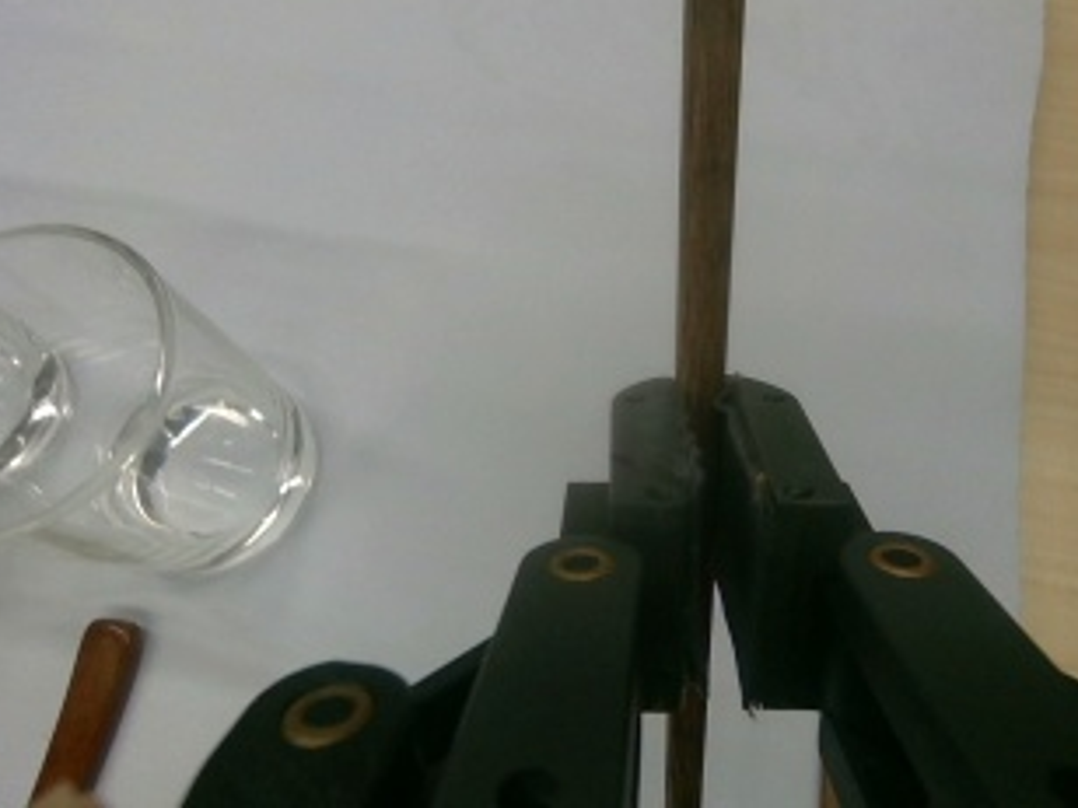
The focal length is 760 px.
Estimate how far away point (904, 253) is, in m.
0.26
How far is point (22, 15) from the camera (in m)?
0.32
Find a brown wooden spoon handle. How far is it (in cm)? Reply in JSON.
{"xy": [106, 662], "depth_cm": 21.3}
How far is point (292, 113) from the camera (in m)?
0.29
